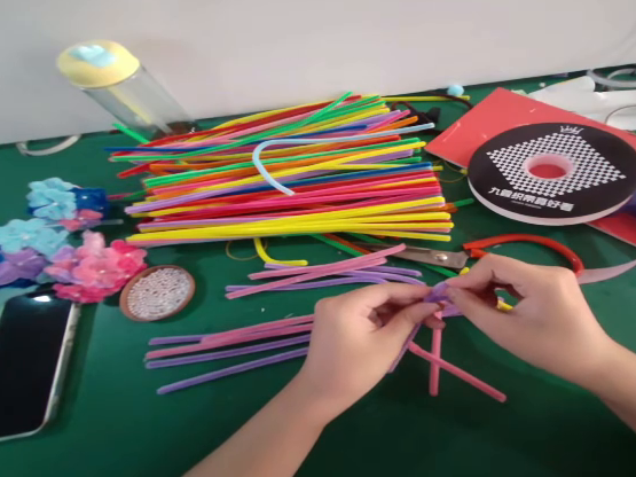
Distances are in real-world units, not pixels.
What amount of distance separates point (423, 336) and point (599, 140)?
295 mm

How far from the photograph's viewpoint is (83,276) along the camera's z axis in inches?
14.49

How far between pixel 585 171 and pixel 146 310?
0.45m

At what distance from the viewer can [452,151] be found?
1.227ft

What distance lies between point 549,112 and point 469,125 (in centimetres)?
9.6

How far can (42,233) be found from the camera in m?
0.40

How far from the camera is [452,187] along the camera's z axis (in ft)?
1.19

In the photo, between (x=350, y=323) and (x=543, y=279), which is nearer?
(x=543, y=279)

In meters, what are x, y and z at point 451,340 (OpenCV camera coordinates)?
(0.110, 0.108, 0.294)

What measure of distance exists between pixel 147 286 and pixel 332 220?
20.8 cm

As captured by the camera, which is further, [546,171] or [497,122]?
[497,122]

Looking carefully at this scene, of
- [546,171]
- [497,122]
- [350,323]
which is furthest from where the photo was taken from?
[497,122]

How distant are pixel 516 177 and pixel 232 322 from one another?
1.070ft

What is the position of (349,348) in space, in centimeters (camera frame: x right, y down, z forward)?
(2.1, 8.7, 22.9)

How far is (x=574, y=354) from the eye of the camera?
0.20m

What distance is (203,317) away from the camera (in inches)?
14.67

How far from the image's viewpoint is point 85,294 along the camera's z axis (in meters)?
0.38

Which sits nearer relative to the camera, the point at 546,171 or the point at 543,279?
the point at 543,279

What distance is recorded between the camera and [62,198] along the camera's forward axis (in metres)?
0.41

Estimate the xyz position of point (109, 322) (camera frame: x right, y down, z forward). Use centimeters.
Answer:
(-19.7, 10.4, 39.5)

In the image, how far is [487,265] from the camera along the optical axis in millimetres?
214

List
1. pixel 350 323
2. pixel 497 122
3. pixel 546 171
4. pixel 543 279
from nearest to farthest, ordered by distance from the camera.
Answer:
pixel 543 279 < pixel 350 323 < pixel 546 171 < pixel 497 122

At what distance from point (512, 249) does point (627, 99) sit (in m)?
0.29
